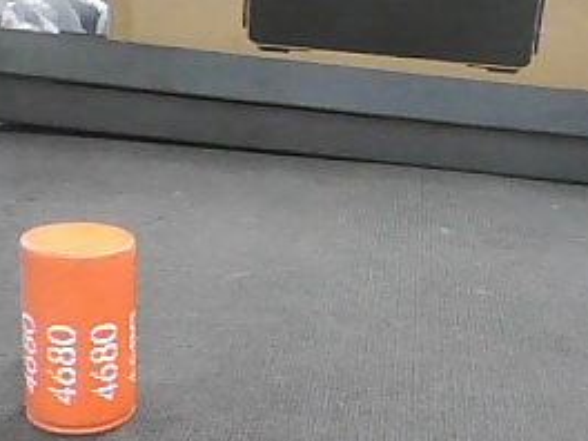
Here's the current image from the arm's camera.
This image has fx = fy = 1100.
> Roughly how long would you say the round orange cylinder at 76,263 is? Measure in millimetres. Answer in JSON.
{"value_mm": 88}
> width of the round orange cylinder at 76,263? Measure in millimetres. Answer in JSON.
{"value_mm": 44}
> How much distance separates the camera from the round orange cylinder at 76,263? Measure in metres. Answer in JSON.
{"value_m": 0.436}
